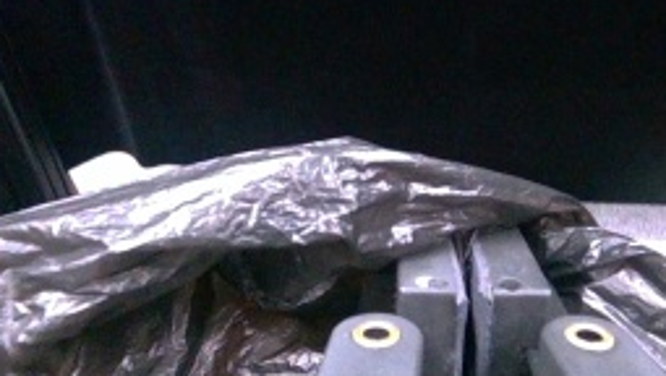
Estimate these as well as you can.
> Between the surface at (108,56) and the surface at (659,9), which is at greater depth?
The surface at (108,56) is further.
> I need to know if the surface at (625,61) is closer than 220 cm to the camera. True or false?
true
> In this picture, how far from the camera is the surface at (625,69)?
104 cm.
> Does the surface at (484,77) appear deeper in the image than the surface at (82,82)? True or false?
false
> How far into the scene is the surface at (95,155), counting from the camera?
Estimated at 143 cm.
